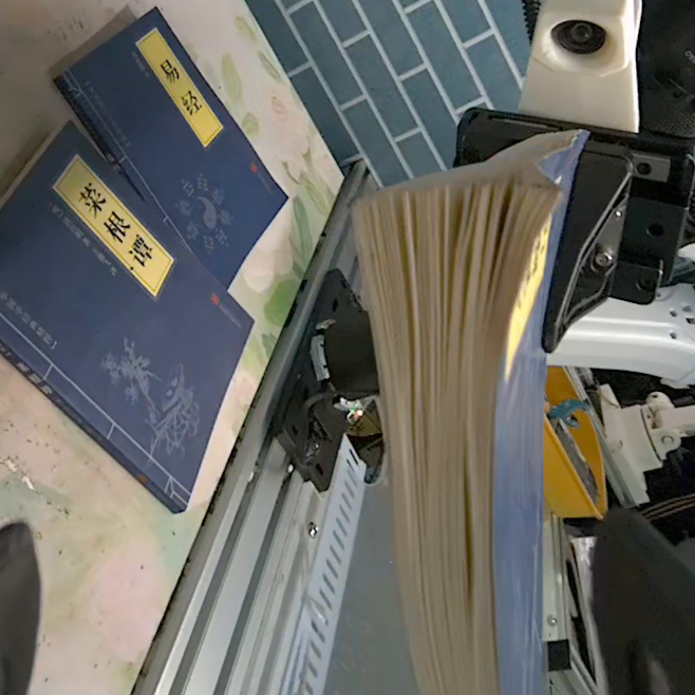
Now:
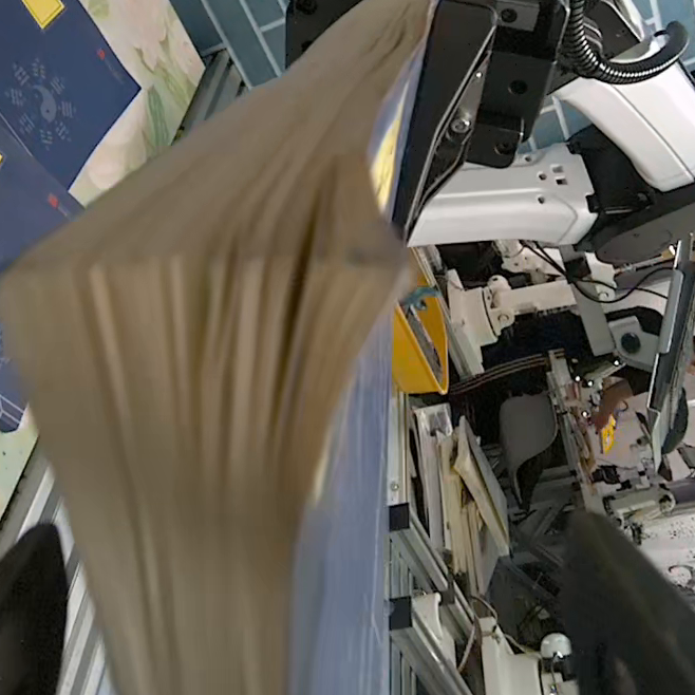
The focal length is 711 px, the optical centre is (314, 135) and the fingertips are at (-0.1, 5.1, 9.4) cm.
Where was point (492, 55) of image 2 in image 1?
[630, 199]
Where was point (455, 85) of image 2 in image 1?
[595, 219]
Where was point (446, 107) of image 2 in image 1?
[587, 237]
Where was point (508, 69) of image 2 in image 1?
[645, 213]
